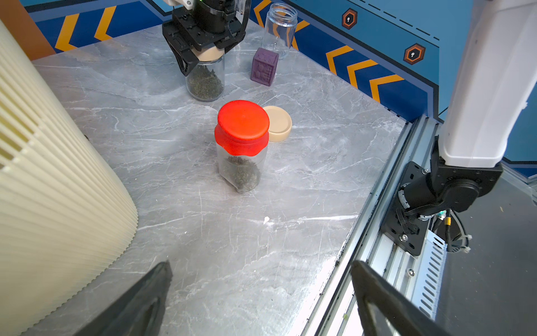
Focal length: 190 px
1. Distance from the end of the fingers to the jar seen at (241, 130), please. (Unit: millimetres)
158
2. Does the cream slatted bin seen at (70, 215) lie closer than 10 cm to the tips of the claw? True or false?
false
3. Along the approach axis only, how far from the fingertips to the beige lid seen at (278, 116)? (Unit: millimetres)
352
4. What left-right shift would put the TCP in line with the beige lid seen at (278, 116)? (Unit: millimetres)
right by 35
